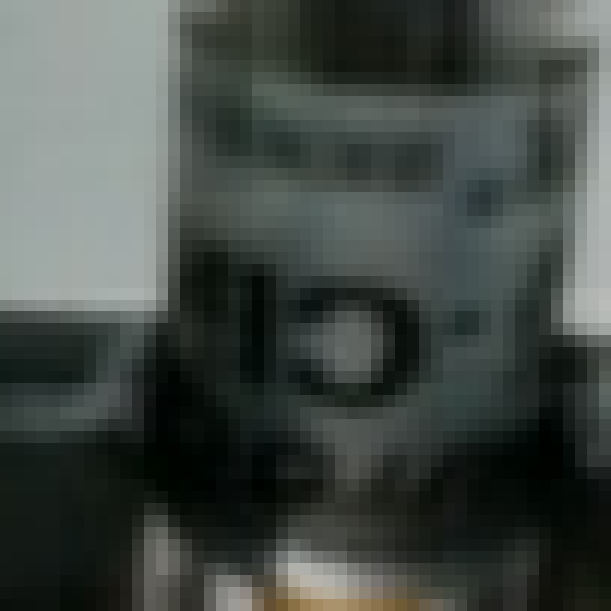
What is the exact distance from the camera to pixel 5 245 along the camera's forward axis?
19.2cm

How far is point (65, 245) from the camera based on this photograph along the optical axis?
0.630 ft

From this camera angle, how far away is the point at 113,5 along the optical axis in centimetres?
18.0

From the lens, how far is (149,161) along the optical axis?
0.615 ft
